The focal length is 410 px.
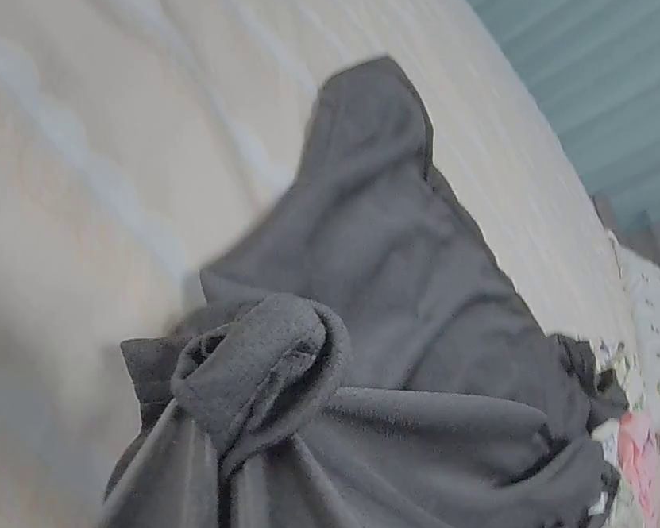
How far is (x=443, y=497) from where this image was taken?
0.215 metres

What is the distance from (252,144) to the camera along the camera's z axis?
18.9 centimetres

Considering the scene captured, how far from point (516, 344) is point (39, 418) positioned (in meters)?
0.341

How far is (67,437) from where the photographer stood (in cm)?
10.1

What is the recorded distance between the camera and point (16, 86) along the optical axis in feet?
0.348

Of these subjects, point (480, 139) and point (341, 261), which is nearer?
point (341, 261)

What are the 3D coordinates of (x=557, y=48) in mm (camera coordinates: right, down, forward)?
(862, -724, 1320)

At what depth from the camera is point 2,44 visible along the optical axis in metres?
0.103

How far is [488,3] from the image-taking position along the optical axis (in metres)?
1.279

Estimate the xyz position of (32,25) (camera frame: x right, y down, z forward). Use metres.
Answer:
(-0.111, -0.090, 0.113)

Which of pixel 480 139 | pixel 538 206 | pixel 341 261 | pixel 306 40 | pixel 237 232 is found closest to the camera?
pixel 237 232

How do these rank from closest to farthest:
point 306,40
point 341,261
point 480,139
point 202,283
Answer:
point 202,283, point 341,261, point 306,40, point 480,139

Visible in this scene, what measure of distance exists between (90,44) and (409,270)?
203 mm

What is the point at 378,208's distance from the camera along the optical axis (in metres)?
0.232

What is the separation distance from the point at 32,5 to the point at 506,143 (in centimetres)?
63.1

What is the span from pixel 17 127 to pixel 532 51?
1.674 m

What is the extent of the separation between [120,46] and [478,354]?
0.285m

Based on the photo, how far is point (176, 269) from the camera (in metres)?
0.143

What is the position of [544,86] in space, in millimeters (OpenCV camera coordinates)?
(840, -623, 1432)

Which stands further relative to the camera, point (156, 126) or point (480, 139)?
point (480, 139)

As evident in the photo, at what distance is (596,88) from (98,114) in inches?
69.17

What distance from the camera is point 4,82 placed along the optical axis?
4.04 inches
